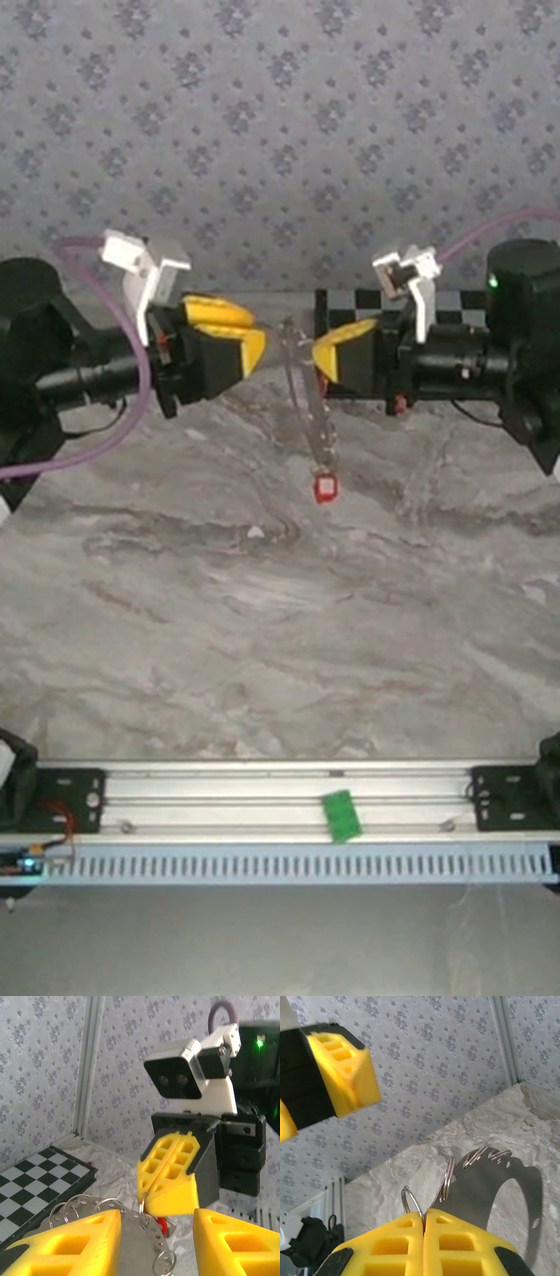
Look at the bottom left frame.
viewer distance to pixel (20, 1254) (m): 0.062
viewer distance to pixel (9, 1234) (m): 0.468
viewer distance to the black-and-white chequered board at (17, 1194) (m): 0.554
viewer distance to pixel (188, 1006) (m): 0.632
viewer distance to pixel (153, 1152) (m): 0.183
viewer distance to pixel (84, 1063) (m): 0.806
